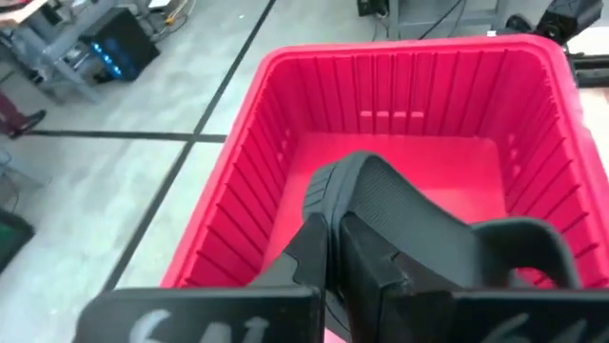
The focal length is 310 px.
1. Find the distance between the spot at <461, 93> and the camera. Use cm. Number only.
51.9
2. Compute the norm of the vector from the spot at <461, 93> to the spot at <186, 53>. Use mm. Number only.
3110
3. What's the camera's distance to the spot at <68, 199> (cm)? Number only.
220.6
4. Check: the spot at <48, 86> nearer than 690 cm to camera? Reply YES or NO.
YES
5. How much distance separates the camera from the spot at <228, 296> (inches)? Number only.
1.3
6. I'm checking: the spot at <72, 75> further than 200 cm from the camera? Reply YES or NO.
YES
